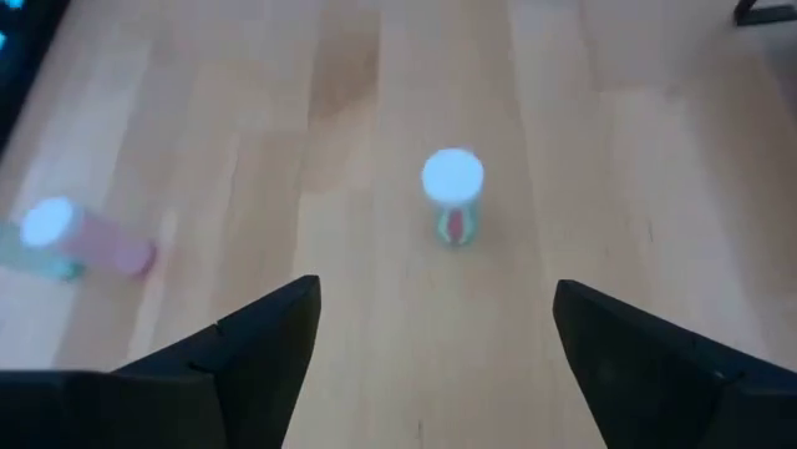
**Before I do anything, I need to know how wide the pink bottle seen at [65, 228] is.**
About 2.5 centimeters.

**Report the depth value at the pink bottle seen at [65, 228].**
About 19.4 centimeters.

